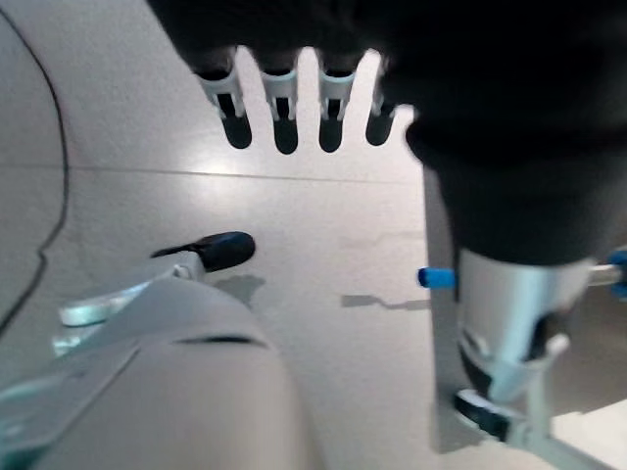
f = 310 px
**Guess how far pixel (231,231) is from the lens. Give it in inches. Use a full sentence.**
In this image, the depth of pixel (231,231) is roughly 24.2 inches.

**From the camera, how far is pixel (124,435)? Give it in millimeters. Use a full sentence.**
From the viewpoint of this photo, pixel (124,435) is 104 millimeters away.

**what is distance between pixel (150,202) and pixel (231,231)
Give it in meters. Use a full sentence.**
A string stretched from pixel (150,202) to pixel (231,231) would measure 0.153 meters.

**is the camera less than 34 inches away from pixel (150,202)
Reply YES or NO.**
YES

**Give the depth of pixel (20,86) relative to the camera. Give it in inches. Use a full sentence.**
Seen from the camera, pixel (20,86) lies at a depth of 20.6 inches.

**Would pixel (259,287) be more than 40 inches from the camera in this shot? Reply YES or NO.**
NO

